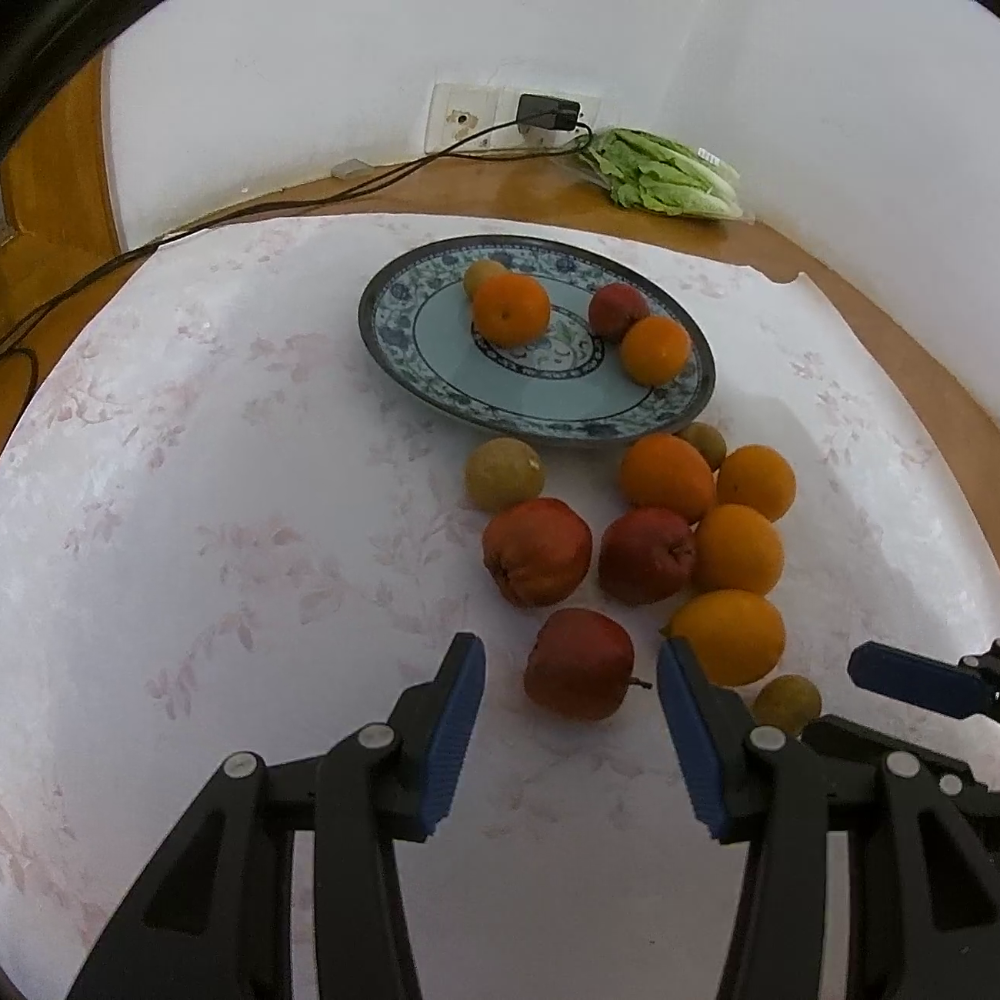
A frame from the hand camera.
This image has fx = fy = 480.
Prompt: What is the depth value of the round wooden counter near (890, 338)?
Options: 883mm | 120mm | 234mm | 454mm
Response: 454mm

Prompt: Measure the width of the red apple near (580, 664) from the image.
Options: 28mm | 53mm
Response: 28mm

Prompt: distance camera the bagged green lettuce near (665, 174)
Options: 400mm | 278mm
Response: 400mm

